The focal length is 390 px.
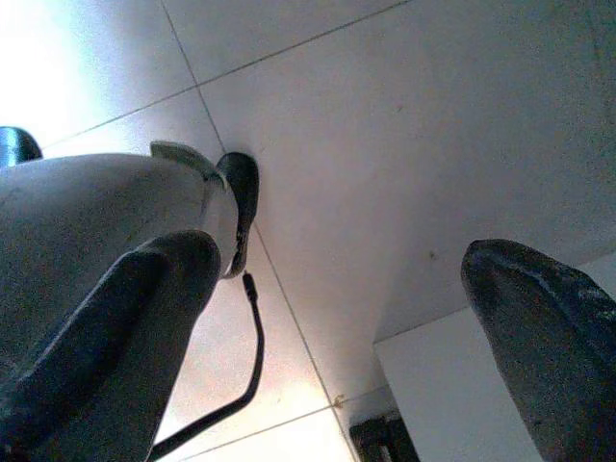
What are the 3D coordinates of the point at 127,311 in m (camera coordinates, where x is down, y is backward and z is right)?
(0.014, -0.064, -0.030)

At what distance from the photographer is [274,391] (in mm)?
685

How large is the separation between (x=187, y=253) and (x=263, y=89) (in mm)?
528

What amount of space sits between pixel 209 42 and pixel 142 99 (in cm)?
12.8

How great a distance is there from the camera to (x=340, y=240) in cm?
62.1

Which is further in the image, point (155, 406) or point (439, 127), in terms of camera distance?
point (439, 127)

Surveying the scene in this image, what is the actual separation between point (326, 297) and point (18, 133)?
1.715ft

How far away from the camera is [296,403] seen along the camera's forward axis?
0.692 m

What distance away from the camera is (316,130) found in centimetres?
58.3

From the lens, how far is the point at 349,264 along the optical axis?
0.629 metres

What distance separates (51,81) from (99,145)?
11.1cm

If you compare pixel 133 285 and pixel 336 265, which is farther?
pixel 336 265

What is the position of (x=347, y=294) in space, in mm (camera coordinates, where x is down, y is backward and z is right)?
(110, -640, 65)

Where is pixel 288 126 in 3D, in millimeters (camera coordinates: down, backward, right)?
(-149, -581, -30)

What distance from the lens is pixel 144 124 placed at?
0.575 metres

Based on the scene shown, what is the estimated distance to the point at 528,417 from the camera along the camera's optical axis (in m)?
0.078

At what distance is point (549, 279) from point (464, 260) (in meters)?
0.031

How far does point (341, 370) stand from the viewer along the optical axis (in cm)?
67.5

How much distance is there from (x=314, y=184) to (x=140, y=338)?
1.786ft

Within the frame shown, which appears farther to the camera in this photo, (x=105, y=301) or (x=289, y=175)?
(x=289, y=175)

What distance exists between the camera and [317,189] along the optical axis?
60.3cm
